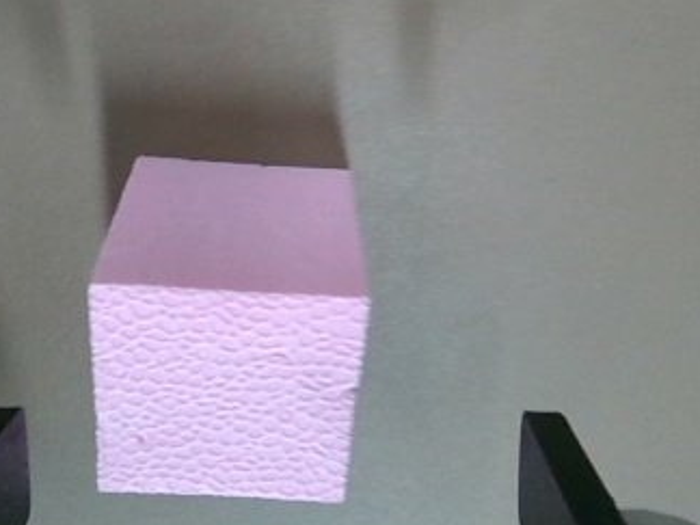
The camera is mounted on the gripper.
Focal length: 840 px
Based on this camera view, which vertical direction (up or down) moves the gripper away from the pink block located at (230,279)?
down
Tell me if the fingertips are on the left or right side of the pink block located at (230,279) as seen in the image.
right
